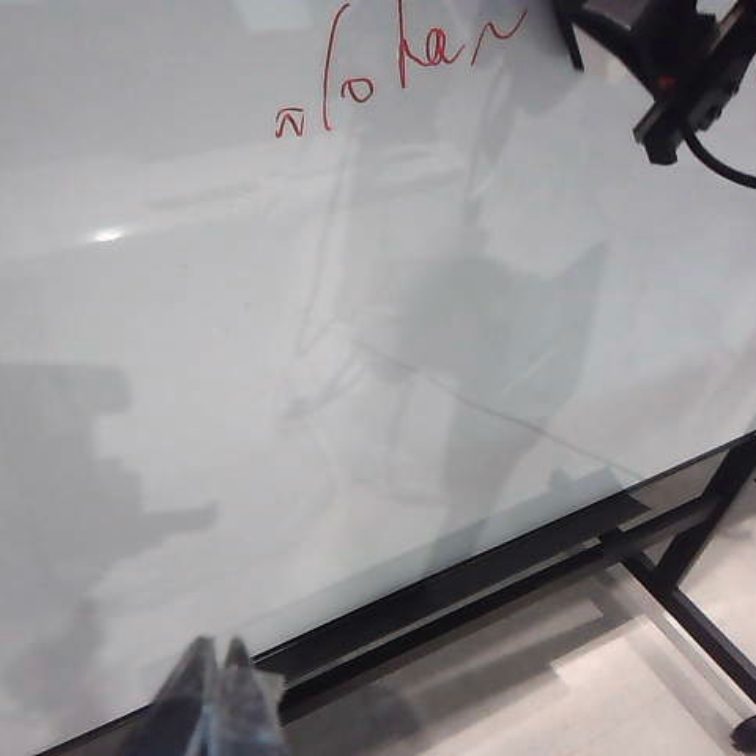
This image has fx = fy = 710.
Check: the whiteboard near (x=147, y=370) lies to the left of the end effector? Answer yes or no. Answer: yes
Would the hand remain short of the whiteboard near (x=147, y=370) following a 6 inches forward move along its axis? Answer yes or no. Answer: yes
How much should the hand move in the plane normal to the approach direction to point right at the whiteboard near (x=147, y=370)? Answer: left: 2.4 inches, down: 3.3 inches
